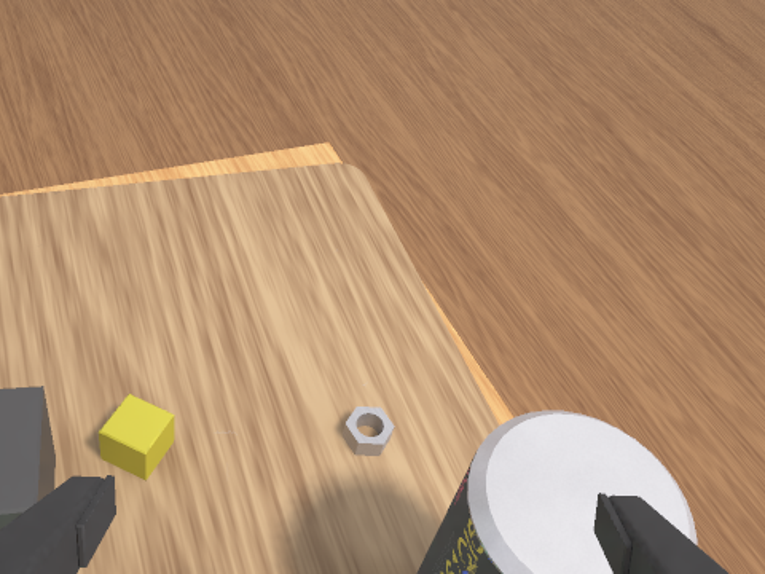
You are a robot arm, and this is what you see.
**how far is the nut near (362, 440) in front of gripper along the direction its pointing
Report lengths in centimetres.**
Roughly 20.5cm.

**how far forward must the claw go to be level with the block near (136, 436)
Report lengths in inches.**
About 7.0in, forward only.

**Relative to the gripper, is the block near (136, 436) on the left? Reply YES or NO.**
YES

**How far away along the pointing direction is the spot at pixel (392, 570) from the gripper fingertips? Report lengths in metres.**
0.166m along the approach axis.

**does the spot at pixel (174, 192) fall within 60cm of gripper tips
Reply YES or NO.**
YES

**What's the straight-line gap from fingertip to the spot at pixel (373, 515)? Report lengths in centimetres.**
21.7cm.

